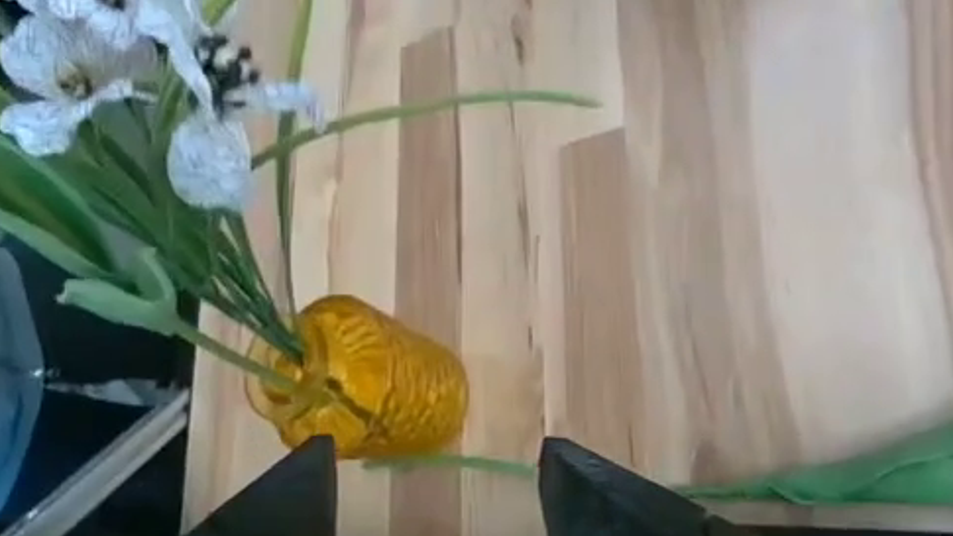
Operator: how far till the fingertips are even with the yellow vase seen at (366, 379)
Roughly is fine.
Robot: Around 14 cm forward.
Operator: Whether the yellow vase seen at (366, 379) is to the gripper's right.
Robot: no
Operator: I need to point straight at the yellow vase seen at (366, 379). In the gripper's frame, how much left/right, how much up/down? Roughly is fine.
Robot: Go 2 cm left and 5 cm down.
